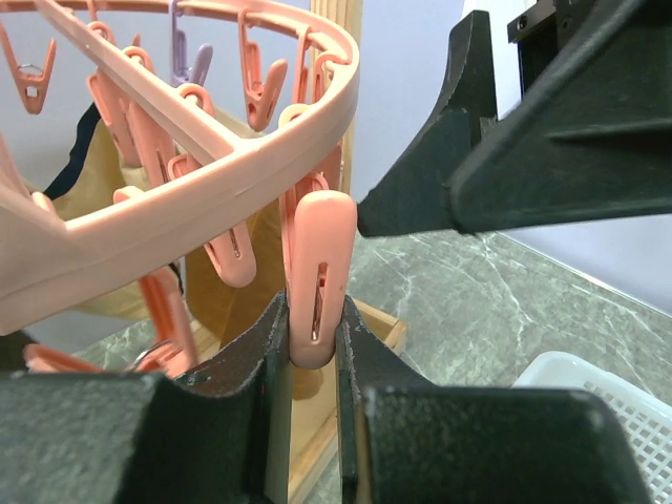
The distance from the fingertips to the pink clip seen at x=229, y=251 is 39 mm.
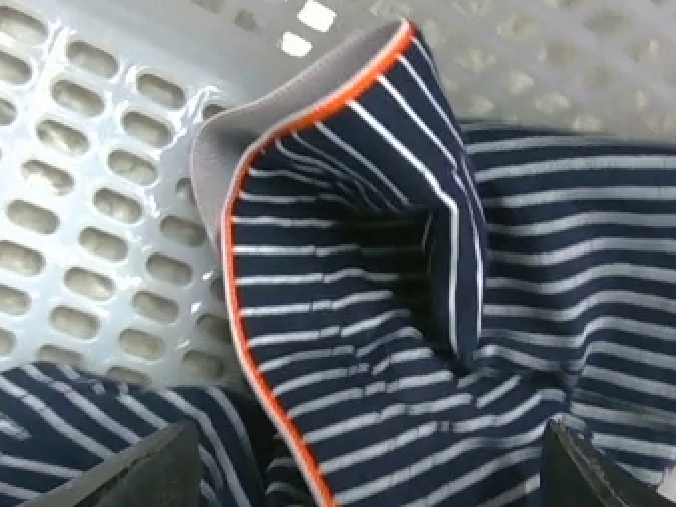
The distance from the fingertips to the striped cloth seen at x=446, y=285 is 37 mm.
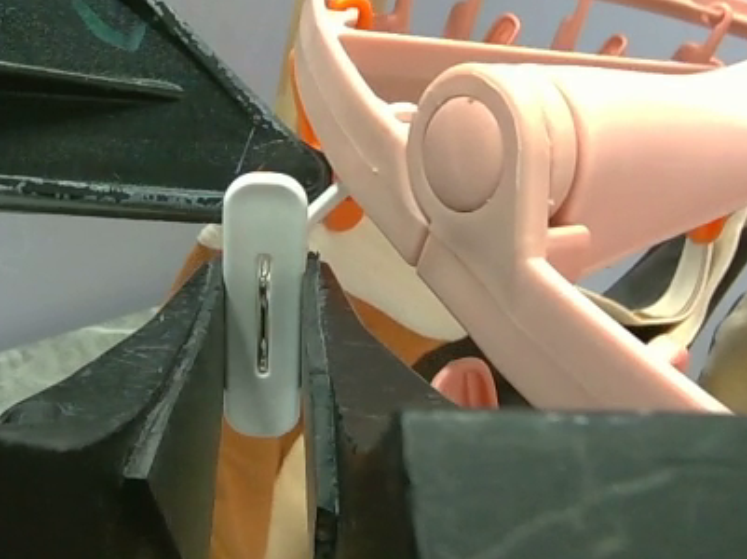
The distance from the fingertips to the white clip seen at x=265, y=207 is 22 mm.
